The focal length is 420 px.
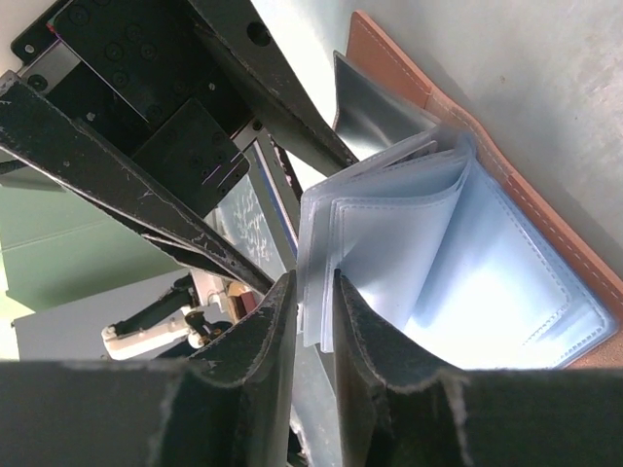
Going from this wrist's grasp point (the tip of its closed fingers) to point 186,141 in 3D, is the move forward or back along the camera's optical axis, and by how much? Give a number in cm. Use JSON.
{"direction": "forward", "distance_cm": 3.1}

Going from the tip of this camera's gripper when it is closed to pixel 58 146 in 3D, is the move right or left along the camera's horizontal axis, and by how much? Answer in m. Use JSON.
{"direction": "left", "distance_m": 0.084}

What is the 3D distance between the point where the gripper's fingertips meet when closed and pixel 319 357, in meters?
0.289

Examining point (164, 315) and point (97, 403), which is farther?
point (164, 315)

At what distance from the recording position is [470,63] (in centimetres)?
12.9

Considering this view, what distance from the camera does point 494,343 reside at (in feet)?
0.500

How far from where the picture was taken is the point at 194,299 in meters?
1.102

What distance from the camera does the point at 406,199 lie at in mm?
137

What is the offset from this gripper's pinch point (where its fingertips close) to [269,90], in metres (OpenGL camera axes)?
(-0.017, 0.069, -0.004)

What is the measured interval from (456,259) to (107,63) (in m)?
0.147

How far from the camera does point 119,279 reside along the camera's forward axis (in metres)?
2.050

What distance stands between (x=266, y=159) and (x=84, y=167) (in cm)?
26.0

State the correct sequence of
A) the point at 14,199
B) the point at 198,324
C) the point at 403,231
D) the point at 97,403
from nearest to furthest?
1. the point at 97,403
2. the point at 403,231
3. the point at 198,324
4. the point at 14,199

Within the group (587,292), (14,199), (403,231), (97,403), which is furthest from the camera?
(14,199)

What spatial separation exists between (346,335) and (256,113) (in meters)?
0.119

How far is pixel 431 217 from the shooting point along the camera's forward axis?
0.142m

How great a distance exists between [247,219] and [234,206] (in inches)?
3.79

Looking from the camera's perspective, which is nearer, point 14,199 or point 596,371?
point 596,371

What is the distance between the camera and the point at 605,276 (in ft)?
0.343

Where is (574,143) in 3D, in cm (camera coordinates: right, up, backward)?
(6.7, 2.3, -10.4)

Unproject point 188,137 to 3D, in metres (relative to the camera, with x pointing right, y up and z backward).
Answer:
(-0.052, 0.041, -0.179)

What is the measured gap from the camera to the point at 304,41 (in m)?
0.240

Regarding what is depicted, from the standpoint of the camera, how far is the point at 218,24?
147mm

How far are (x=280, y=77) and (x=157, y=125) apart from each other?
0.055 metres

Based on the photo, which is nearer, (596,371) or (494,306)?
(596,371)

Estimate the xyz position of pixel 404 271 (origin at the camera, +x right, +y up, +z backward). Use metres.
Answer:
(0.035, -0.014, -0.155)

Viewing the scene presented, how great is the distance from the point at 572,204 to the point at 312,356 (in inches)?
14.73
